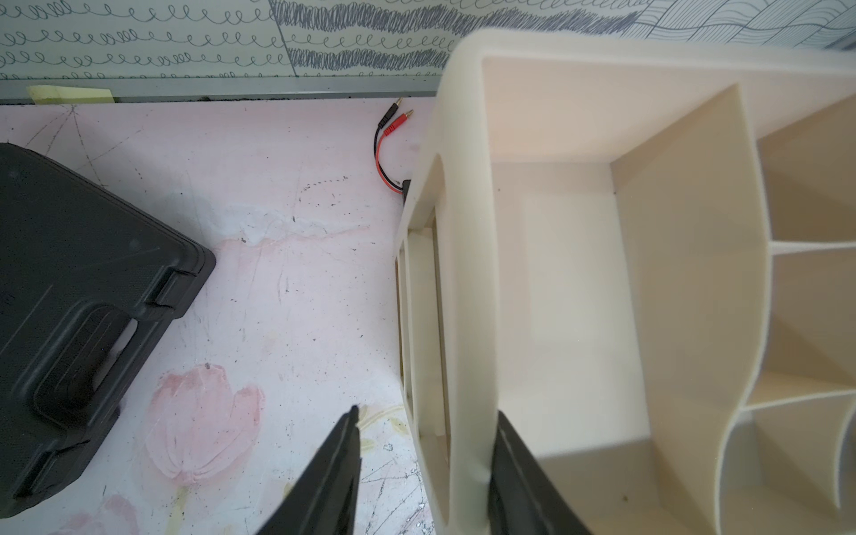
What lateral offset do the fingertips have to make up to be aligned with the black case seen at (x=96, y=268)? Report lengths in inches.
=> left 11 in
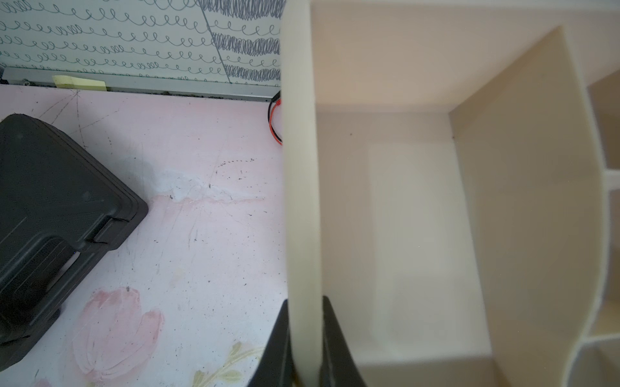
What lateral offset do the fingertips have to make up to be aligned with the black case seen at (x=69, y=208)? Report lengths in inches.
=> left 11 in
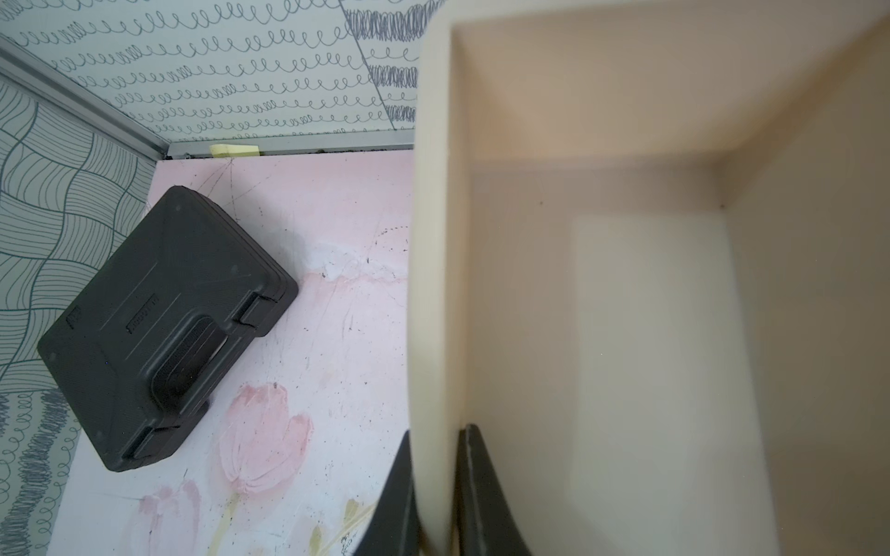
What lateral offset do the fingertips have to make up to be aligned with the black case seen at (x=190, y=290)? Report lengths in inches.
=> left 10 in
